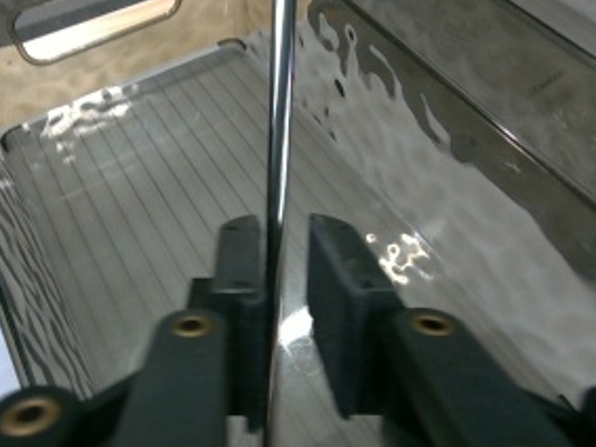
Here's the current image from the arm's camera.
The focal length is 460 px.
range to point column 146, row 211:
209 millimetres
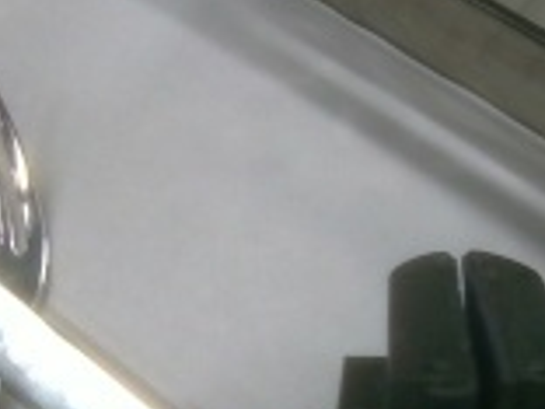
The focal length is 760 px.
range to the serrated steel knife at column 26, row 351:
160 millimetres
